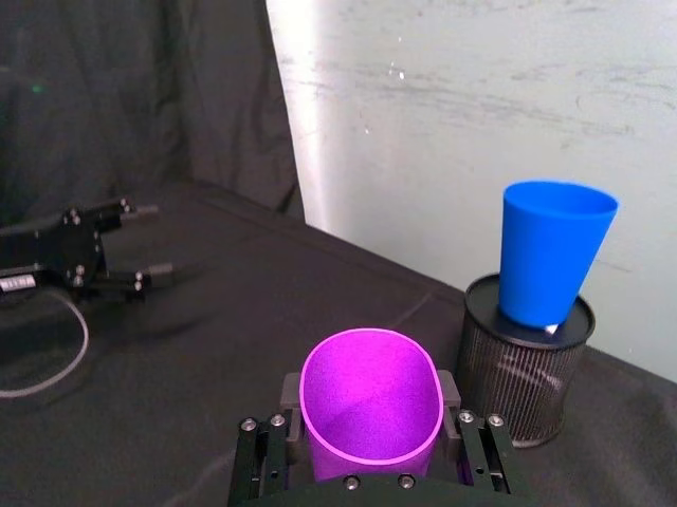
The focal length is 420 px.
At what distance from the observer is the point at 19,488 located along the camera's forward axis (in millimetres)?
283

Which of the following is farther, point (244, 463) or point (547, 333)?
point (547, 333)

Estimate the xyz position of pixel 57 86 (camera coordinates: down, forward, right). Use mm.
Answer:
(-270, 661, -449)

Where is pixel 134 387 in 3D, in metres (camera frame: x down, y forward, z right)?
(0.116, 0.360, -0.177)

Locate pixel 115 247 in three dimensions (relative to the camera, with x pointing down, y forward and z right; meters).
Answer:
(-0.009, 0.591, -0.317)

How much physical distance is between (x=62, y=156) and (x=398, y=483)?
798 mm

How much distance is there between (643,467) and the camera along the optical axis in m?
0.284

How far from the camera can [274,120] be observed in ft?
2.876

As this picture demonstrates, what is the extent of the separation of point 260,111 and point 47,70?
366 millimetres

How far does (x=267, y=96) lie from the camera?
2.791 feet

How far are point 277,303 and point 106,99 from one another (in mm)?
524

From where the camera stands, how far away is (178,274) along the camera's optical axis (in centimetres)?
52.3

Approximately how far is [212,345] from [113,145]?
1.724ft

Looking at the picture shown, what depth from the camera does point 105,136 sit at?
2.397 feet

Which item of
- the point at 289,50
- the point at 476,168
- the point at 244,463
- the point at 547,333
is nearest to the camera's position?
the point at 244,463

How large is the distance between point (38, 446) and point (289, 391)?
0.278m

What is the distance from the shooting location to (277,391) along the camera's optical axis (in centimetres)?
35.2

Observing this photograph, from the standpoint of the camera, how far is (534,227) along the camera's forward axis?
235 millimetres

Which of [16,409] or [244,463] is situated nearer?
[244,463]

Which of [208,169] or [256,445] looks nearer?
[256,445]

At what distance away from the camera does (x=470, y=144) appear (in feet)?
2.288

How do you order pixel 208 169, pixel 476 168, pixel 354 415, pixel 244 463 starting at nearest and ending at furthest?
1. pixel 244 463
2. pixel 354 415
3. pixel 476 168
4. pixel 208 169

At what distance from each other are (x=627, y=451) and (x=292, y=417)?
281mm
